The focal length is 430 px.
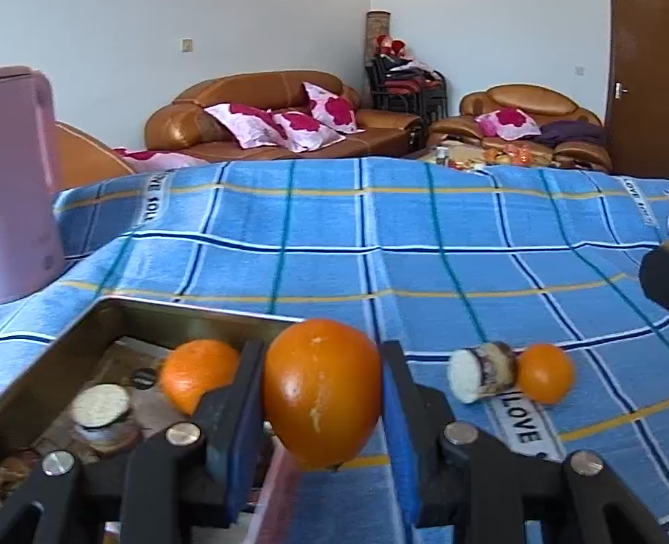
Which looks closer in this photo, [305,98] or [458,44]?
[305,98]

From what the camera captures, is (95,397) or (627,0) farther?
(627,0)

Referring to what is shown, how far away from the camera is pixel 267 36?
2.950 metres

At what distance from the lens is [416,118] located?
3.452 metres

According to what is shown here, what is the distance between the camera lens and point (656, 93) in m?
2.929

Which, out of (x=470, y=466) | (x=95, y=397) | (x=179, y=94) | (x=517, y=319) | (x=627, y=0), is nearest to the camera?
(x=470, y=466)

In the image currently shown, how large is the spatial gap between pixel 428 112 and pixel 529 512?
4120mm

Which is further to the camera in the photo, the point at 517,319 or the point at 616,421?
the point at 517,319

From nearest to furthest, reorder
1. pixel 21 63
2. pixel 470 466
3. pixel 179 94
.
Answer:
pixel 470 466 < pixel 21 63 < pixel 179 94

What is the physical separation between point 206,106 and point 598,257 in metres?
2.440

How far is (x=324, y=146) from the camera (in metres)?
2.566

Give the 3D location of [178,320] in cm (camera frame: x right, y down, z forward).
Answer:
(-9.7, 3.1, 25.0)

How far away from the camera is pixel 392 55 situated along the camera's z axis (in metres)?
3.769

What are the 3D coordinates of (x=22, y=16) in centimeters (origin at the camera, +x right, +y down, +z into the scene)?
(-160.0, -128.2, 141.5)

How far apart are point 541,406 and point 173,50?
9.237 feet

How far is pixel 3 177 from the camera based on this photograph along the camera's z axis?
28.3 cm

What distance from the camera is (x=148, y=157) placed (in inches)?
55.12

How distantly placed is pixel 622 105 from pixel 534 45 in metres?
1.068

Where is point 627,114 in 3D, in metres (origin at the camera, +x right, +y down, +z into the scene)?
(2.882, -1.478, 3.168)

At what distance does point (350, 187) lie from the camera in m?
0.455

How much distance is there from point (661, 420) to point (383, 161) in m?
0.390

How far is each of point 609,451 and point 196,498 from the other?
0.228m

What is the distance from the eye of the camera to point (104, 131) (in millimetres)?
2095
